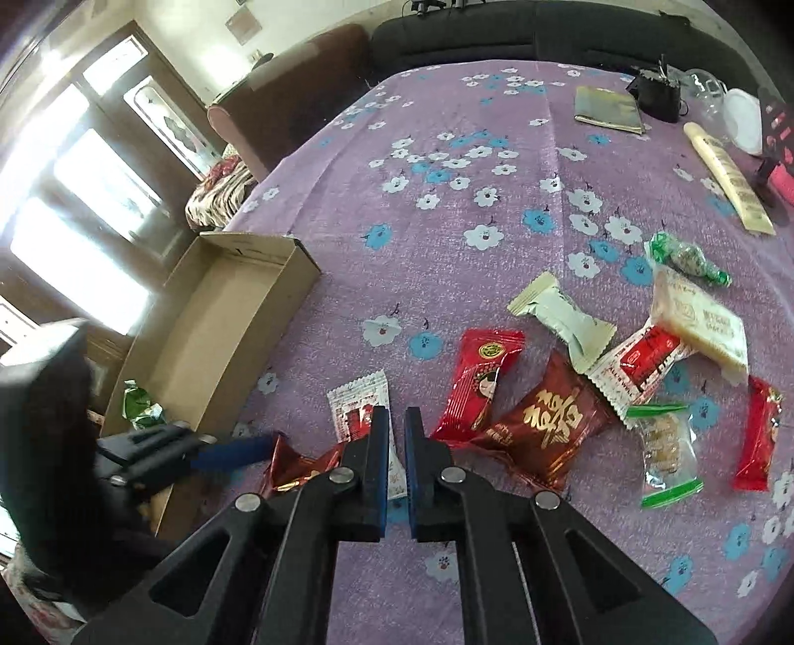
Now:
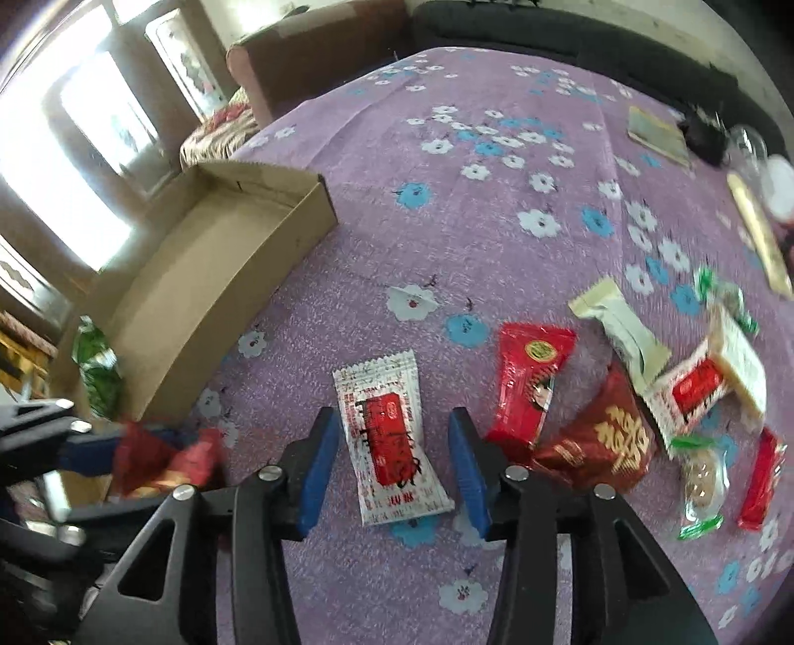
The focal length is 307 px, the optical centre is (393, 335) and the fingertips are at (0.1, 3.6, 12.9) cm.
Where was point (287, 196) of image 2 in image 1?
[276, 257]
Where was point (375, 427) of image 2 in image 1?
[356, 431]
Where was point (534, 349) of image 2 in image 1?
[486, 349]
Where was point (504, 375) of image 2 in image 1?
[457, 376]
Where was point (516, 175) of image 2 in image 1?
[463, 196]
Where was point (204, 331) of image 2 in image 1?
[228, 378]
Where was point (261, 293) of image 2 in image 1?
[269, 342]
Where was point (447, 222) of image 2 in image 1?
[405, 255]
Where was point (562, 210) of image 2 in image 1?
[505, 218]
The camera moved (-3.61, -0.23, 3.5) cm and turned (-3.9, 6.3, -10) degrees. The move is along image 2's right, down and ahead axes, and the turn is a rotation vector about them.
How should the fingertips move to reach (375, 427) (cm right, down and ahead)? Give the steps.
Same point in image 1: (356, 431)
Lens distortion: small
Without the rotation = (356, 431) rotated by (3.9, -6.3, 10) degrees = (308, 400)
Shift in x = 308 - 375 = -67 px
Pixels from centre = 308 - 393 = -85 px
Depth = (focal length * move right - pixels from centre * move ahead) / shift = (307 * (-3.61) - (-85) * 3.5) / (-67) = (-1108.27 - (-297.5)) / (-67) = -810.77 / (-67) = 12.1 cm
Right of the camera = (x - centre x) * depth / focal length = (375 - 393) * 12.1 / 307 = -0.7 cm
Down from the camera = (y - centre y) * depth / focal length = (427 - 335) * 12.1 / 307 = 3.6 cm
Offset = (right, down, depth) - fingertips = (-0.7, 3.6, 12.1) - (0.1, 3.6, 12.9) = (-0.8, 0.0, -0.8) cm
Is that point where the fingertips would close? yes
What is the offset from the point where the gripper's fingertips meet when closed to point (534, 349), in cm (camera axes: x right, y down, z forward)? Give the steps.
Same point in image 1: (486, 349)
Lens distortion: too large to triangulate
Depth: about 12.0 cm
Right of the camera: about 6.0 cm
Down from the camera: about 0.6 cm
Offset = (right, down, depth) - fingertips = (6.0, 0.6, 12.0) - (0.1, 3.6, 12.9) = (5.9, -3.0, -0.9) cm
Is that point where the fingertips would close? no
